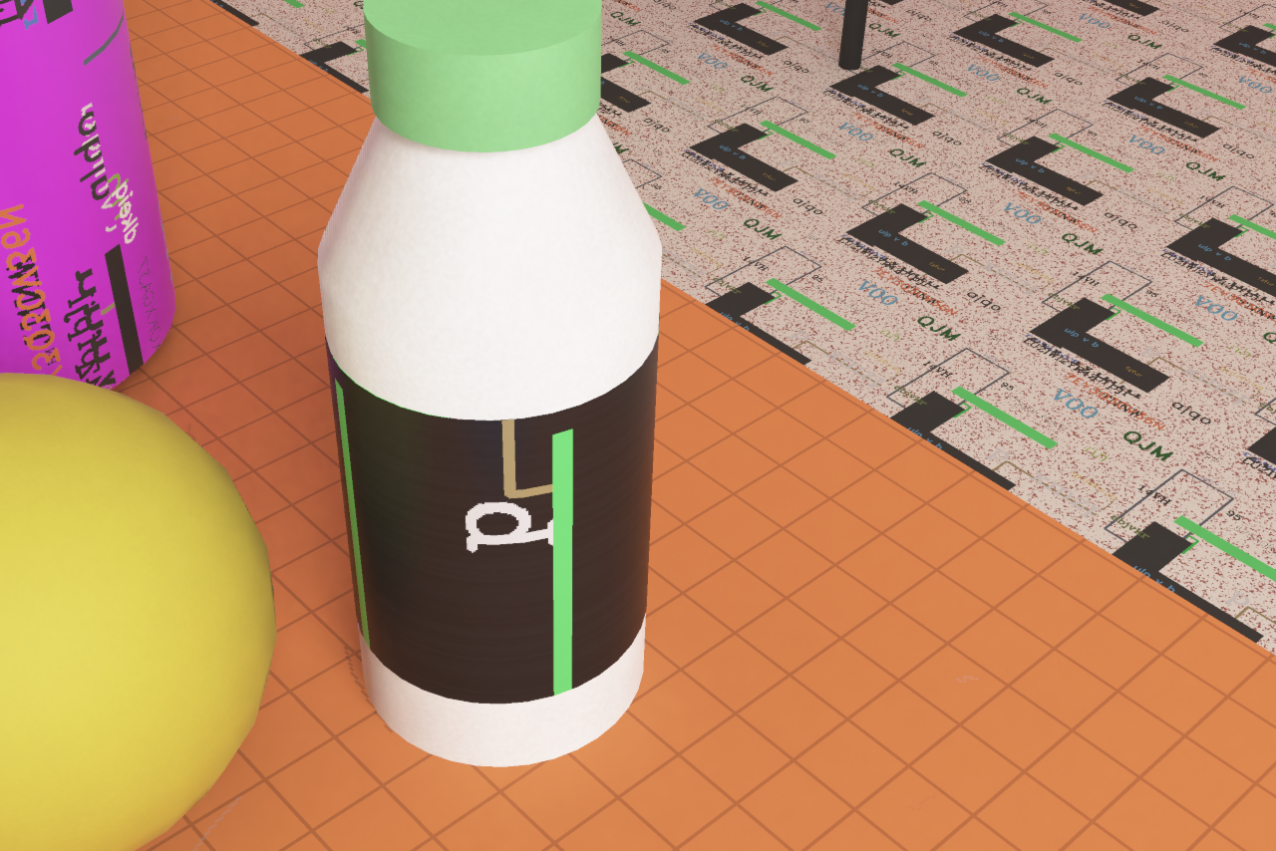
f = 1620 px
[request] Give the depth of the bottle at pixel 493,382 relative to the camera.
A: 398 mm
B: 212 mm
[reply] B
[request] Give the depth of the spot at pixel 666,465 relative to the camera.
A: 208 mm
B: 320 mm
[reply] B
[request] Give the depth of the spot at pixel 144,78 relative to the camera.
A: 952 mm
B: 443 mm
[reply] B
